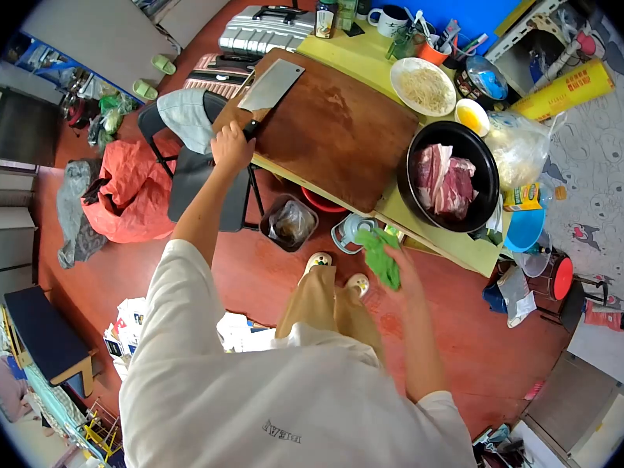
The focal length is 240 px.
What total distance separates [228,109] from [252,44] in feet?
1.48

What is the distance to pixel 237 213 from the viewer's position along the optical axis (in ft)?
3.06

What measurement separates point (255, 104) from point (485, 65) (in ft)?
2.35

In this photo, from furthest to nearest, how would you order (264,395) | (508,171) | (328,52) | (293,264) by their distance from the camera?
1. (293,264)
2. (328,52)
3. (508,171)
4. (264,395)

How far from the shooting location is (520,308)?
1077 mm

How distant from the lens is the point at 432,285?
4.666ft

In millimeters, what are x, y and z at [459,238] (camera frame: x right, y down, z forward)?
(418, 11, 588)

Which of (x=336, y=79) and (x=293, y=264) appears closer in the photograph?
(x=336, y=79)

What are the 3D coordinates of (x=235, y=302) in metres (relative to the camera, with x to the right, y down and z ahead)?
(-0.469, 0.413, 1.374)

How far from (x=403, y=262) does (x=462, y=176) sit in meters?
0.27

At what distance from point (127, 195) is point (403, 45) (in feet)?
4.25

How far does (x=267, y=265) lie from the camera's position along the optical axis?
135.7 centimetres

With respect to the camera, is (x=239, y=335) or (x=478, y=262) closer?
(x=478, y=262)

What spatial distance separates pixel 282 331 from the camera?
1.895ft

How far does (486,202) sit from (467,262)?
0.22 meters

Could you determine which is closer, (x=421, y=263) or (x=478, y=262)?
(x=478, y=262)

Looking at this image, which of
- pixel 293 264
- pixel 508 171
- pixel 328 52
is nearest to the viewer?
pixel 508 171

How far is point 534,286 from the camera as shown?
1063 mm

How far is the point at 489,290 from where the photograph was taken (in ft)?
4.16

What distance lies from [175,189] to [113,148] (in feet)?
2.09

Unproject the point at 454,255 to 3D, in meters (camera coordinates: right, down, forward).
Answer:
(0.404, 0.058, 0.592)

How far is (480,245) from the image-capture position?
0.57 metres

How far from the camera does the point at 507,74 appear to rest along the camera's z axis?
0.45 metres
